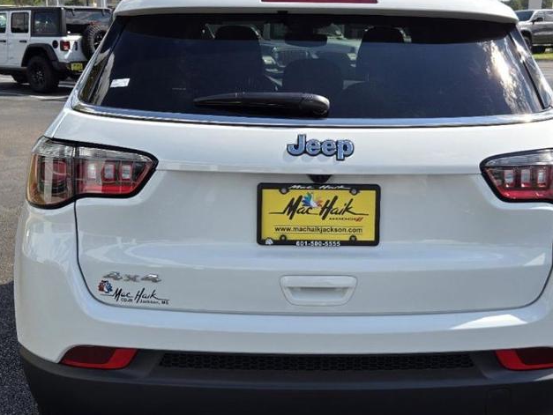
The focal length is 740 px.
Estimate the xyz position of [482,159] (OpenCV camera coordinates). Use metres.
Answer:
(0.61, -0.14, 2.14)

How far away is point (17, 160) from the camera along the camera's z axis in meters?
9.00

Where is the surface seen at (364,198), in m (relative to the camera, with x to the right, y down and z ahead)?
(0.26, -0.03, 2.15)

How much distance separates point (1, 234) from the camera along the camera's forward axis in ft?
19.5

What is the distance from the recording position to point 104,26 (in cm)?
1546

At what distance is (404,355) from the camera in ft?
7.14

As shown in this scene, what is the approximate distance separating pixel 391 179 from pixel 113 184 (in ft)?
2.70

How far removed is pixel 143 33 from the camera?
250 cm

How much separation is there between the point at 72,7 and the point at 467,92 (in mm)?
15987

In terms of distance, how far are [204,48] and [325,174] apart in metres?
0.65

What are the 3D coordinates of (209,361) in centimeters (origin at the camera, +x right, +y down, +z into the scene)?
(-20, 46, 221)

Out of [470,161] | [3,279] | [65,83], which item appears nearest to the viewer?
[470,161]

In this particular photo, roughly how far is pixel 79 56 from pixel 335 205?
15.2m

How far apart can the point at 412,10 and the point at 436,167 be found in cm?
58

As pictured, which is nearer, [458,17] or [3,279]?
[458,17]

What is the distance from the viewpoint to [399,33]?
2416 mm

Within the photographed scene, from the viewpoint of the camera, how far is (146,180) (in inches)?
86.2

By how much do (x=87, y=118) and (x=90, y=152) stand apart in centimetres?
15

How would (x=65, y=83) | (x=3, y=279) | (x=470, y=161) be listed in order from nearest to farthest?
(x=470, y=161) → (x=3, y=279) → (x=65, y=83)

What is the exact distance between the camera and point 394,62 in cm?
237

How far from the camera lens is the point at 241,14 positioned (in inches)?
93.9

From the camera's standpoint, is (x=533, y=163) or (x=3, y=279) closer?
(x=533, y=163)
